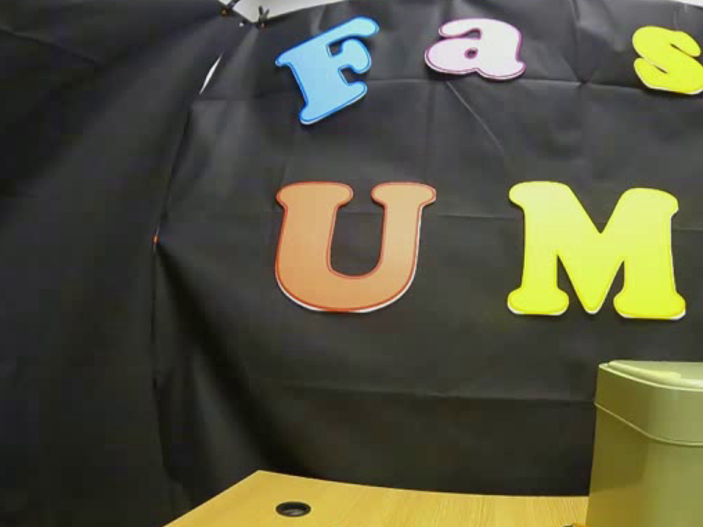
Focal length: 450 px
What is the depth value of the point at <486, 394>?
Roughly 0.676 meters

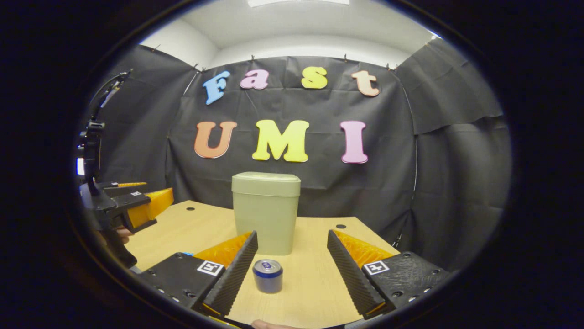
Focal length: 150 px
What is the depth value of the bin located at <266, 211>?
Roughly 0.388 meters

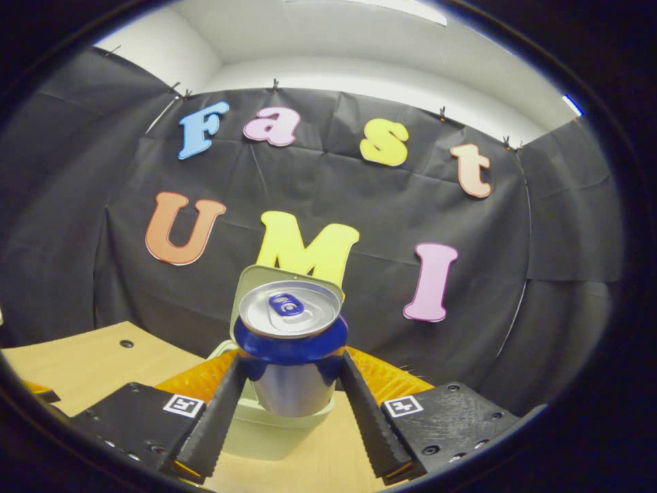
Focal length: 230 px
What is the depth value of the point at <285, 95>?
Roughly 0.803 meters

